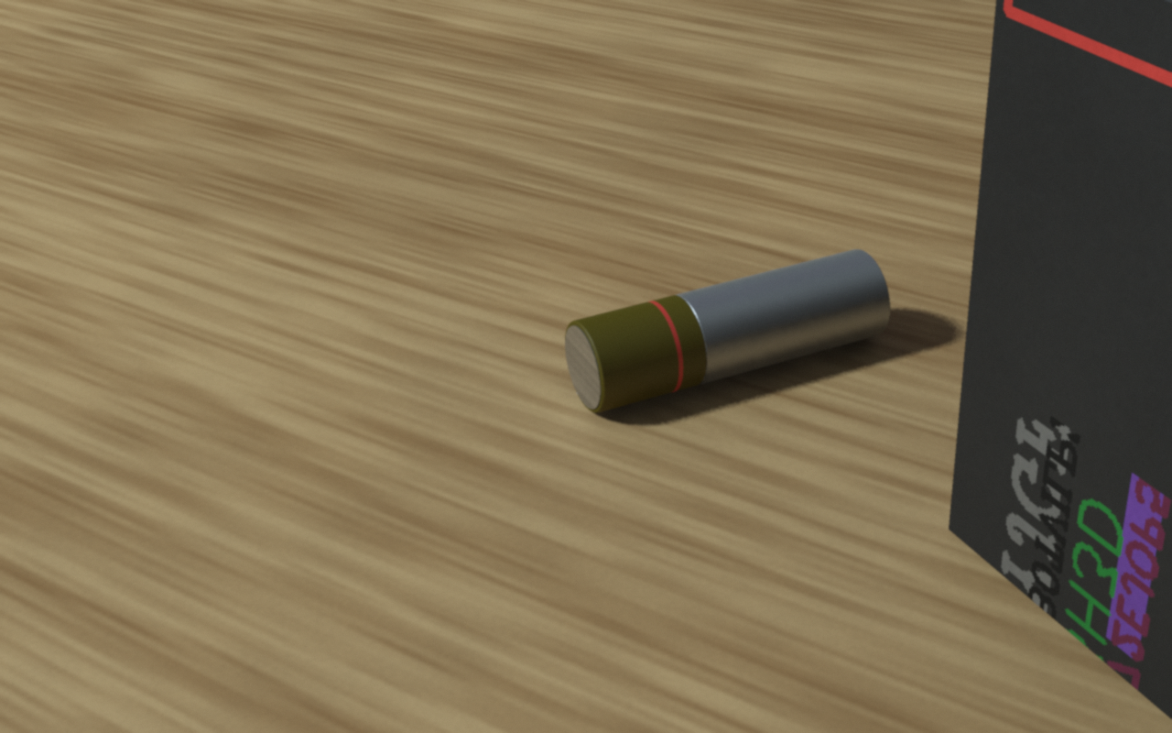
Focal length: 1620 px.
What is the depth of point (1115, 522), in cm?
18.2
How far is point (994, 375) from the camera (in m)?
0.196
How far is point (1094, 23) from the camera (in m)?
0.165
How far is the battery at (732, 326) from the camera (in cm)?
25.5
